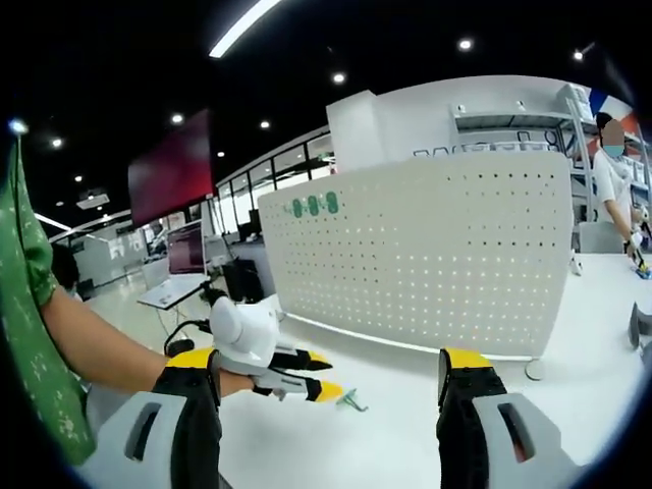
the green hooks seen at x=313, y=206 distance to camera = 46.1cm.
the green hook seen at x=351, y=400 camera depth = 29.2cm.
